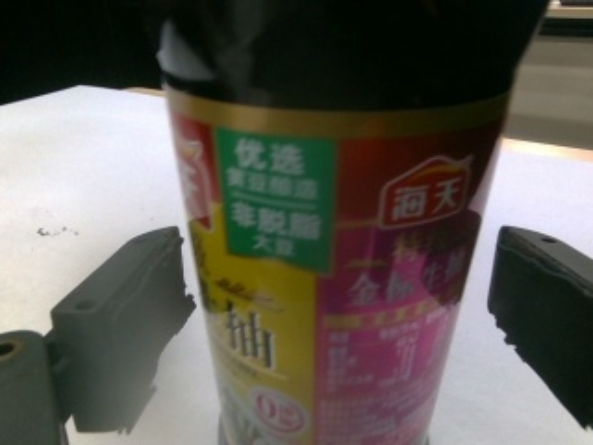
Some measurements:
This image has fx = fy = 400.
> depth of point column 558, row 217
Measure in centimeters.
Its depth is about 28.7 cm.
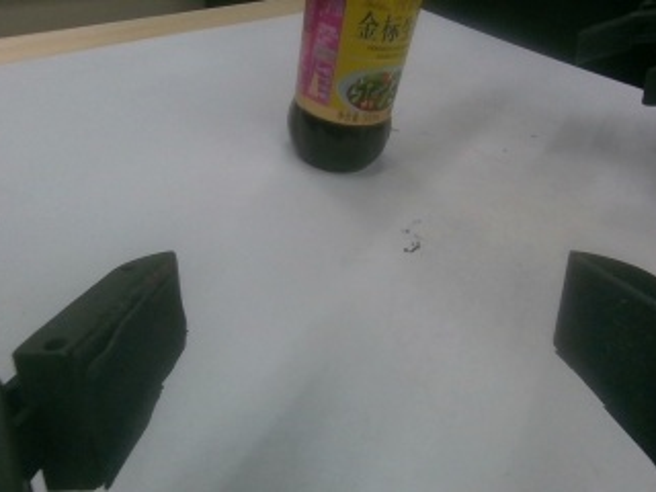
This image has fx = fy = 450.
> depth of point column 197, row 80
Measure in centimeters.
Its depth is about 34.3 cm.
